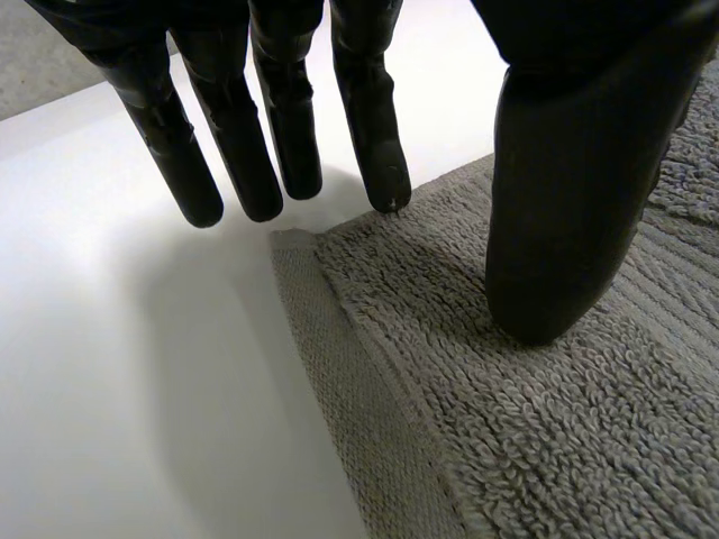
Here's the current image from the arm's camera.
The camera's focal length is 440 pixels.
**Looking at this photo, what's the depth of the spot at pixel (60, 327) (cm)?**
approx. 21.2 cm

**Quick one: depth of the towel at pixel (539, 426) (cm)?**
approx. 13.9 cm

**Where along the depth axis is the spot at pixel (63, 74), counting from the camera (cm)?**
approx. 44.1 cm

